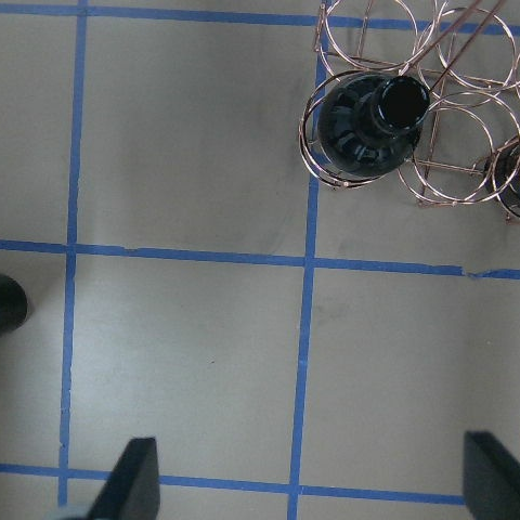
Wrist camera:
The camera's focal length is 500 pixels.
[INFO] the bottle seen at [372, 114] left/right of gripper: Right
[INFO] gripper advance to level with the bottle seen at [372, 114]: 118mm
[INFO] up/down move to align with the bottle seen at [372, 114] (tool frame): 122mm up
